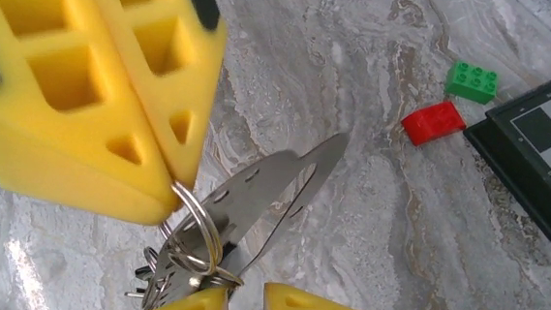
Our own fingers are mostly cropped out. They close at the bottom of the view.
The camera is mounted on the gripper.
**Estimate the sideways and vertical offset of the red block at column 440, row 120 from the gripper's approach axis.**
Right: 8.2 inches, down: 2.3 inches

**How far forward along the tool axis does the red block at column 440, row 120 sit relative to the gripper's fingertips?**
Around 12.0 inches

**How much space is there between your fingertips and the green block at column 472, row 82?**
Around 16.9 inches

